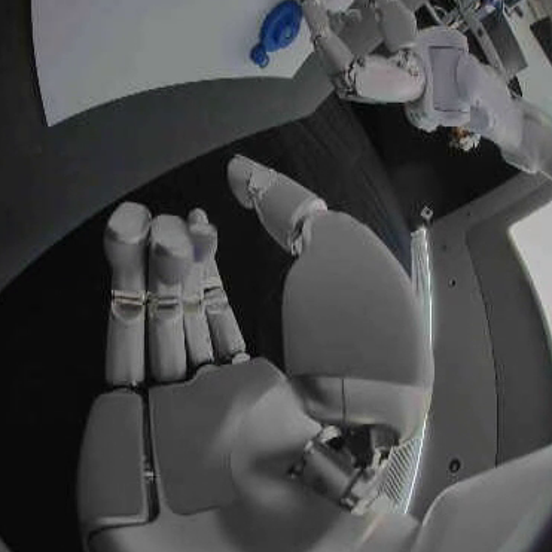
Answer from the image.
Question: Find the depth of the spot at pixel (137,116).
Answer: 5.9 inches

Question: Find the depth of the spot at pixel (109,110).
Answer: 4.5 inches

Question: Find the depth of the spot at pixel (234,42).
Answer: 5.9 inches

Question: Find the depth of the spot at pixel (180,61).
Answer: 5.0 inches

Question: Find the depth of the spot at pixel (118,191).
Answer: 8.9 inches

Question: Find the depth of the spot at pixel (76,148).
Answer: 4.4 inches

